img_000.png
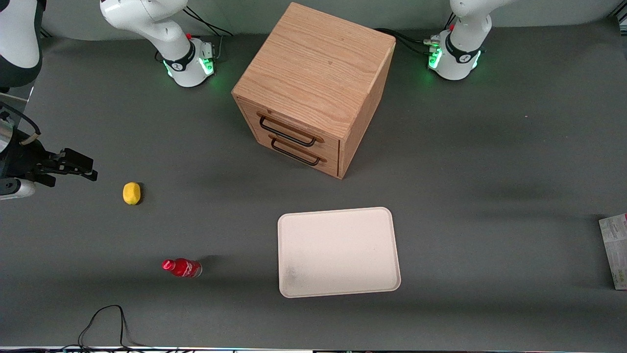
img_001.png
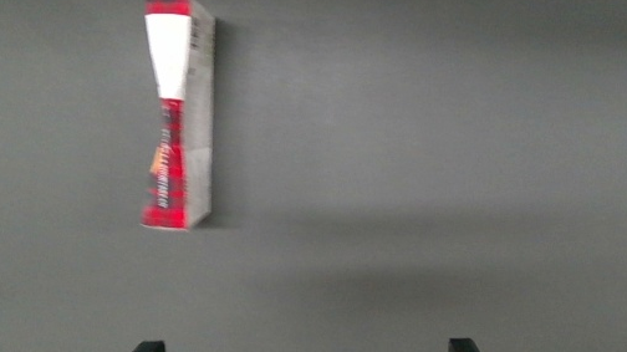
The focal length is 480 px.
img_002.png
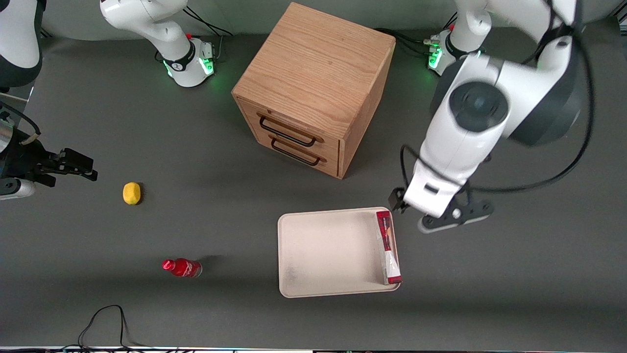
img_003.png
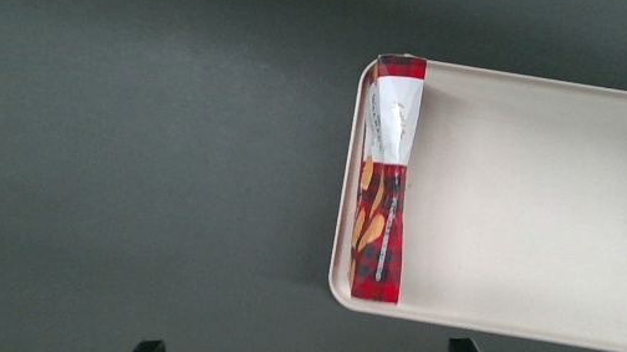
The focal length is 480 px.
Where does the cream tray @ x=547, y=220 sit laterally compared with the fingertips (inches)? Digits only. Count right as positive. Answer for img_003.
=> +9.1
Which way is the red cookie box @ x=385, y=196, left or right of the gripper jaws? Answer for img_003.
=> right
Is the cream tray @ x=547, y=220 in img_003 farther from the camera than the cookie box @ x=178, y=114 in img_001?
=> yes
